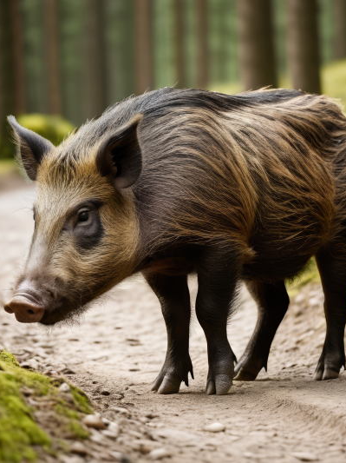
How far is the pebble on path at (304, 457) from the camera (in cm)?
314.5
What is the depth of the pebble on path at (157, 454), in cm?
303.5
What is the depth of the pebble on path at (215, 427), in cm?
359.0
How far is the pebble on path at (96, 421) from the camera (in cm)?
326.8
